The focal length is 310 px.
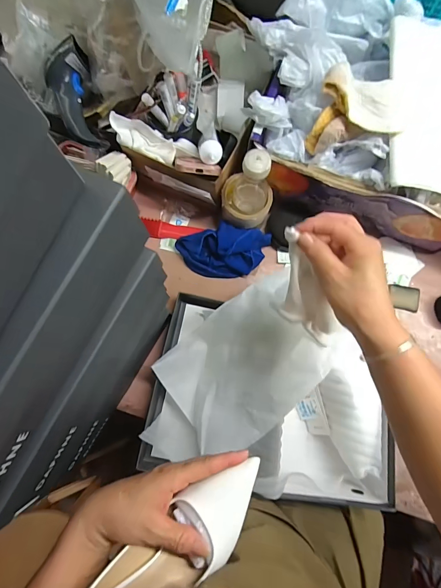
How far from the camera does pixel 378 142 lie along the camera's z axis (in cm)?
45.5

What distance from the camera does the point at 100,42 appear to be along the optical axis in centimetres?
48.8

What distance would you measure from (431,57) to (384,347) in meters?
0.48

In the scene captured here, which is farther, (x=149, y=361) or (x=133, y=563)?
(x=149, y=361)

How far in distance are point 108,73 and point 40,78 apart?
0.12 m

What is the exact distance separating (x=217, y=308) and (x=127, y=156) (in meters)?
0.31

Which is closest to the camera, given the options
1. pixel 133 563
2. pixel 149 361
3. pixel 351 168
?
pixel 133 563

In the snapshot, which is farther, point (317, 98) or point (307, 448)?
point (307, 448)

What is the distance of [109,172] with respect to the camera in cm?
55.1

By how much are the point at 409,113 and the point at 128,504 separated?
0.63 metres

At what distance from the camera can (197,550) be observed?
11.47 inches

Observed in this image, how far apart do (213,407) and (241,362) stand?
0.280 feet

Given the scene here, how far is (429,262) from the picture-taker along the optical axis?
0.61 m

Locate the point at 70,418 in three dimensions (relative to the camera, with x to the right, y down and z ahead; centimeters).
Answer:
(-15.5, 12.8, 32.4)

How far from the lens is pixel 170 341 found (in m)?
0.58

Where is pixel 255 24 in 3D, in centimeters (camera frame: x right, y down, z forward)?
(5.5, -42.2, 49.4)

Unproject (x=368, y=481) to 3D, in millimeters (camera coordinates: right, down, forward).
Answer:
(239, 303, 509)

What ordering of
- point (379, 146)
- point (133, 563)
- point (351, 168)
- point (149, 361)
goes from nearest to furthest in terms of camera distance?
point (133, 563) < point (379, 146) < point (351, 168) < point (149, 361)

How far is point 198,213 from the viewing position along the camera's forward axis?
2.073ft

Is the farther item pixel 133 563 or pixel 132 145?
pixel 132 145

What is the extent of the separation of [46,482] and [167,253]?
1.313ft

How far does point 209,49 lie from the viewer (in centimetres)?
59.7

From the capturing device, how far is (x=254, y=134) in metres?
0.49
